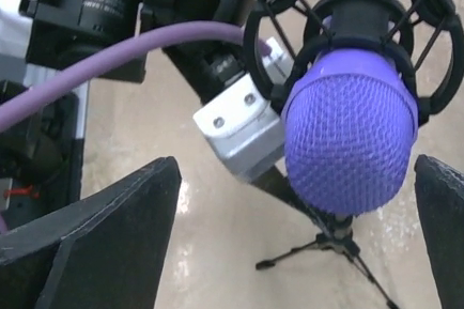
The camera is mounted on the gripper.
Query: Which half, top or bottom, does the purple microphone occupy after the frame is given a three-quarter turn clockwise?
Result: top
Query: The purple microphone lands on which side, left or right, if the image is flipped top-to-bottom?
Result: right
